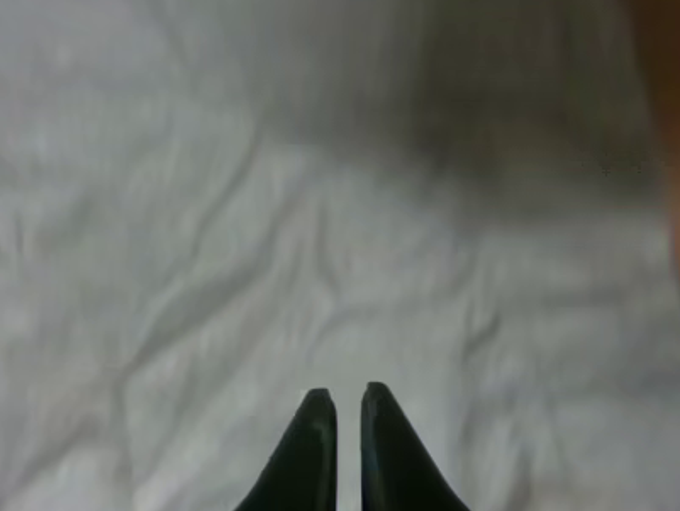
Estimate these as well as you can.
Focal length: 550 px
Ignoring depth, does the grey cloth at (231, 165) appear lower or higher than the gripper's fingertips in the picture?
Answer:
higher
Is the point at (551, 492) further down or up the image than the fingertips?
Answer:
down
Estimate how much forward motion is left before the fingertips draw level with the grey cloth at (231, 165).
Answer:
11.5 cm
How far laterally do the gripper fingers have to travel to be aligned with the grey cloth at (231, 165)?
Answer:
left by 4.1 cm
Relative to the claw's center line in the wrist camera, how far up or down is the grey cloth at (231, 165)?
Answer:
up by 1.1 cm
